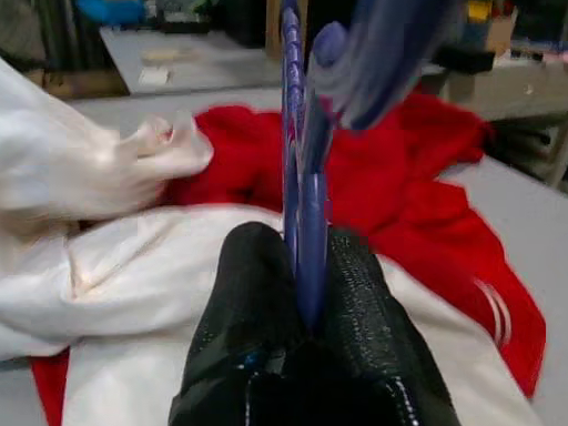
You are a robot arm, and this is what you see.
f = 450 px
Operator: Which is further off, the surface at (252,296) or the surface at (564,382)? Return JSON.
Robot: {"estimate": "surface at (564,382)"}
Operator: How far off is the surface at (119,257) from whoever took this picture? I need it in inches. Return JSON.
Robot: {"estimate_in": 8.7}
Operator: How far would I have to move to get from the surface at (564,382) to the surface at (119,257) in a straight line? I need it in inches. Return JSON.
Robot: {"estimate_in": 10.0}
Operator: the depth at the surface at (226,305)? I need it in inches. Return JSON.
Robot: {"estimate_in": 2.5}
